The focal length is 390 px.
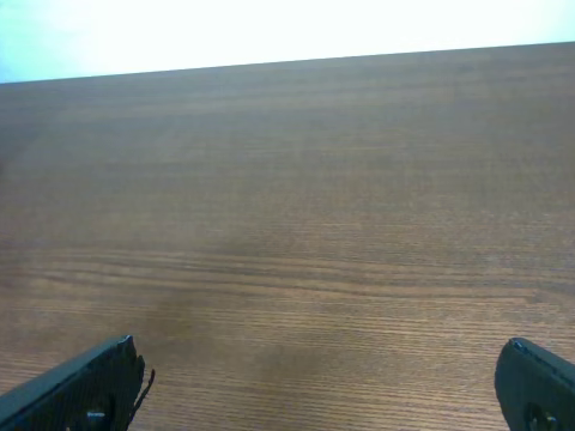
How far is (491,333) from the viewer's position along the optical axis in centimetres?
23.0

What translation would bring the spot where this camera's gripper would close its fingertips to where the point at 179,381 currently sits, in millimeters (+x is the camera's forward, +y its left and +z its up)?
(153, 74, -69)

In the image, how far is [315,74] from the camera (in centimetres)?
53.9

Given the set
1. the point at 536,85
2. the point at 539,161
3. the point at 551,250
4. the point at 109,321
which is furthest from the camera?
the point at 536,85

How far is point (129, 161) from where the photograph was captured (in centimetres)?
45.3

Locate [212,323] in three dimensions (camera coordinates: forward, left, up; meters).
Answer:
(0.274, 0.051, -0.075)

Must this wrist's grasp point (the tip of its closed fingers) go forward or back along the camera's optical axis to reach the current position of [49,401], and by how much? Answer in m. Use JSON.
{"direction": "back", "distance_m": 0.027}

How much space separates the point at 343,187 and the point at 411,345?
0.163m

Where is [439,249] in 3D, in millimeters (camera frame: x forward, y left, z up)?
(284, -114, -26)

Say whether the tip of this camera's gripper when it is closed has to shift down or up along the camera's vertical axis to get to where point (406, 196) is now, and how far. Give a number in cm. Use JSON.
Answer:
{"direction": "up", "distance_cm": 5.1}

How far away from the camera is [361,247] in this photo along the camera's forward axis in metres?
0.300

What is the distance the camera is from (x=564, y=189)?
304mm

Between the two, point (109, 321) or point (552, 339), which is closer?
point (552, 339)

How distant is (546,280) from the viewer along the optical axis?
24.8 centimetres

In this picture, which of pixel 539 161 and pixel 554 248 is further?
pixel 539 161

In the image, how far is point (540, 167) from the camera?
330 millimetres

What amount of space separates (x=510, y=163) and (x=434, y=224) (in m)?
0.109

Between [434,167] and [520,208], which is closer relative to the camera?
[520,208]

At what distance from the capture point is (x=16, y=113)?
61.0 cm

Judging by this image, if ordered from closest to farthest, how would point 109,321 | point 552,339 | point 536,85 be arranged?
point 552,339, point 109,321, point 536,85

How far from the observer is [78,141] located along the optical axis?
1.668ft

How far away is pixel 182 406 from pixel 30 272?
0.201 meters

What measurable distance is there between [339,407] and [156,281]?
172 mm

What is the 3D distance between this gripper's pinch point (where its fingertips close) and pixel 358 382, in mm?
150

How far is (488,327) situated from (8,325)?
343 millimetres

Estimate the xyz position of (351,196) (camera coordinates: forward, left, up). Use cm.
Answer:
(34.4, -5.8, 1.7)

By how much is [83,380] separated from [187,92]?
538 millimetres
